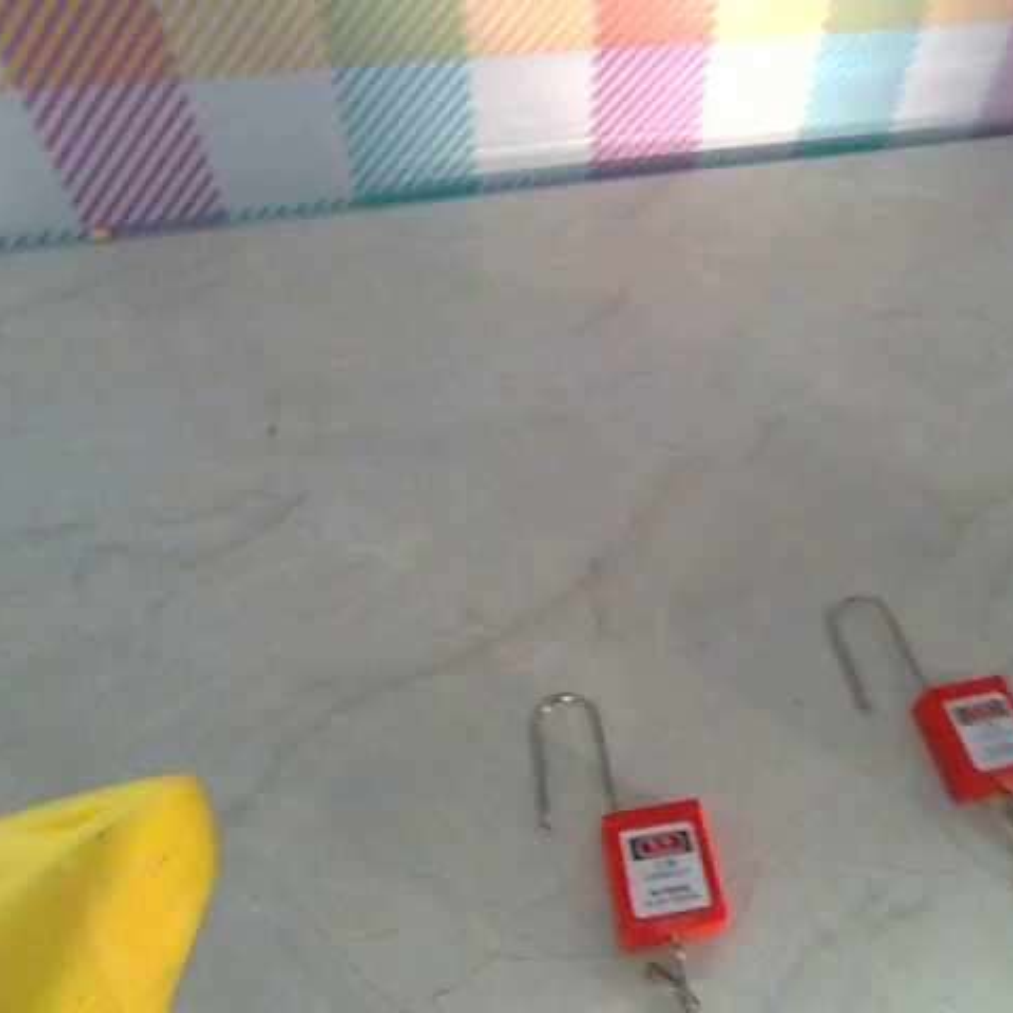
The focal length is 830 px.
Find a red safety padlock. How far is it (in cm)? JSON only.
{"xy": [980, 737], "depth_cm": 33.9}
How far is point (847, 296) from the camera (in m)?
0.55
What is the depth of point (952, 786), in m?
0.34
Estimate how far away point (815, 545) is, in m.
0.42
